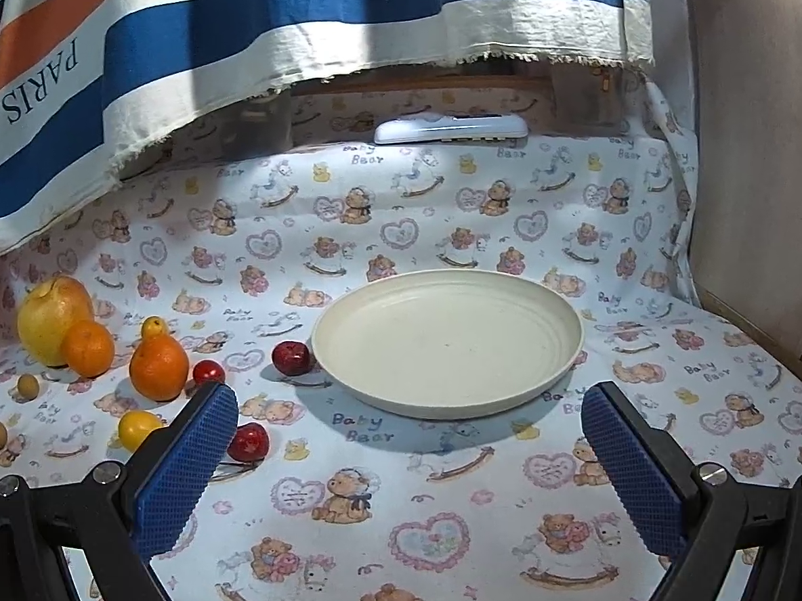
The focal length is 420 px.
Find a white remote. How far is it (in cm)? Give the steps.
Position in the image: (450, 130)
Edge pixels: (375, 130), (526, 123)
Size in pixels = √((526 - 375)² + (130 - 123)²) = 151 px
Actual size ≈ 13.8 cm
Depth = focal length · actual size / size in pixels = 420 · 13.8 / 151 = 38.4 cm
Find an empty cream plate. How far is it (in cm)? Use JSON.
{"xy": [383, 368], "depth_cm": 28.3}
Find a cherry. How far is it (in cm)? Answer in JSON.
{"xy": [248, 442], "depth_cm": 19.8}
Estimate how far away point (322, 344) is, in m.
0.296
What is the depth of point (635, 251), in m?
0.400
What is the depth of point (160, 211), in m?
0.364
